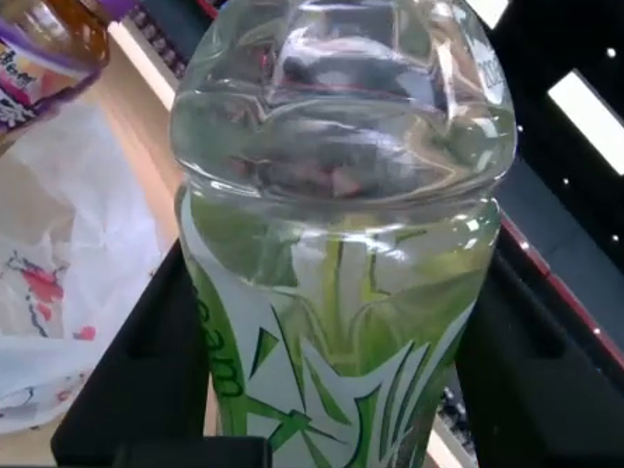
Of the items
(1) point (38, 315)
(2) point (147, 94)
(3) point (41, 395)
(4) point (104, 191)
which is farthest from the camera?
(2) point (147, 94)

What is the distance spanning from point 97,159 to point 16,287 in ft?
0.501

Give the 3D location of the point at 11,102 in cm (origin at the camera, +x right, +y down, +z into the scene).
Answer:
(-19.3, -8.4, 29.0)

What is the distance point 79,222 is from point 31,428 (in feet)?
0.747

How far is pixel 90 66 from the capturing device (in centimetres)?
30.4

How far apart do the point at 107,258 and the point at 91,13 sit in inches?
9.43

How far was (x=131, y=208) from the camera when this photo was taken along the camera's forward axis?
49.2 centimetres

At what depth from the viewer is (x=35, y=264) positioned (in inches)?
16.87

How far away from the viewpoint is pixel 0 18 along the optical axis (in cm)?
28.0

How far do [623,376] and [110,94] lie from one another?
2.364 meters

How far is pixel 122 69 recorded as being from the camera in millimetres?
679

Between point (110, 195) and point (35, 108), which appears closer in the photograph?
point (35, 108)

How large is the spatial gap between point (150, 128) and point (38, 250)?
292 millimetres

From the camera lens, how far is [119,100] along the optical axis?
0.685 m

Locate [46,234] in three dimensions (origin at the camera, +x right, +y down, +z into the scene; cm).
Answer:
(-26.4, 0.1, 45.1)

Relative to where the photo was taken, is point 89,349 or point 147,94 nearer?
point 89,349

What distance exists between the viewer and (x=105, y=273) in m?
0.445

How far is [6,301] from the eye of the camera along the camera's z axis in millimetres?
366

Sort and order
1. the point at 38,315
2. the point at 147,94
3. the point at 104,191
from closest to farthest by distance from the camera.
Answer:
the point at 38,315 → the point at 104,191 → the point at 147,94

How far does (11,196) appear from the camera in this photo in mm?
439

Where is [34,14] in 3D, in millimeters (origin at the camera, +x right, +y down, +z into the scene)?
(-173, -137, 283)

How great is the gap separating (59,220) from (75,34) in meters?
0.230

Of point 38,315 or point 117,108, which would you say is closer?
point 38,315
